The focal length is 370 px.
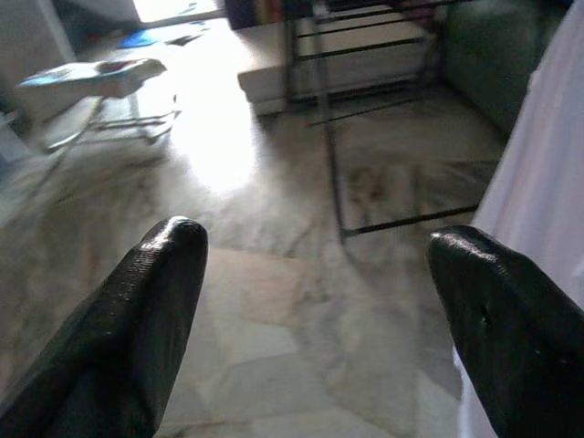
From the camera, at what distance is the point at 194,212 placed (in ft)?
3.677

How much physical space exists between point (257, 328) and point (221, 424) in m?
0.206

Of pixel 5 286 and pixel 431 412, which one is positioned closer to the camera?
pixel 431 412

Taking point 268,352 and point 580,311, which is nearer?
point 580,311

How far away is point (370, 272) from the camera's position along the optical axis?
0.904 metres

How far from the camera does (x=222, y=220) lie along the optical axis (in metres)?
1.083

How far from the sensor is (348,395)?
2.383 feet

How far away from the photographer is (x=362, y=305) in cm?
84.9

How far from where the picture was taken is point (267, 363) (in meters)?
0.783

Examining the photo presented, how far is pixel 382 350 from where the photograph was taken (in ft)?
2.563

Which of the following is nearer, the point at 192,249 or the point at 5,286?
the point at 192,249

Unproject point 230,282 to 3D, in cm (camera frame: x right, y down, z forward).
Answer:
(-15.8, 16.2, 92.3)

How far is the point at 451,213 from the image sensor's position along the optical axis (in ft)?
3.202

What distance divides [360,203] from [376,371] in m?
0.482

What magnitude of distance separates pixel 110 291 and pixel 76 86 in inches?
54.37

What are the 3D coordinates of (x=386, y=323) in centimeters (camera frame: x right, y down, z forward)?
(20.6, 23.5, 81.7)

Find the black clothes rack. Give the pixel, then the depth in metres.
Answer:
(328, 136), 0.856 metres
